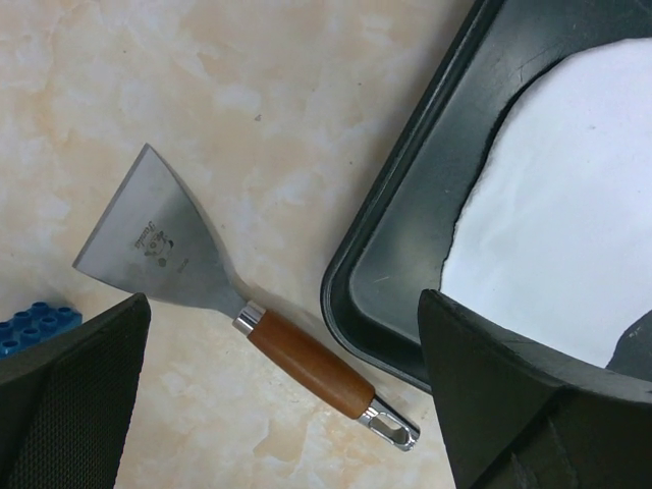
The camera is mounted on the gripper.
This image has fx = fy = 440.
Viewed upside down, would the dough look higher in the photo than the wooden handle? No.
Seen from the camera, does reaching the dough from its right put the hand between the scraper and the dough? No.
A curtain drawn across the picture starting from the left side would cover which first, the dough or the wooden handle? The wooden handle.
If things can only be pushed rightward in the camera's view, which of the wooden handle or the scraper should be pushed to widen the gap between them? The wooden handle.
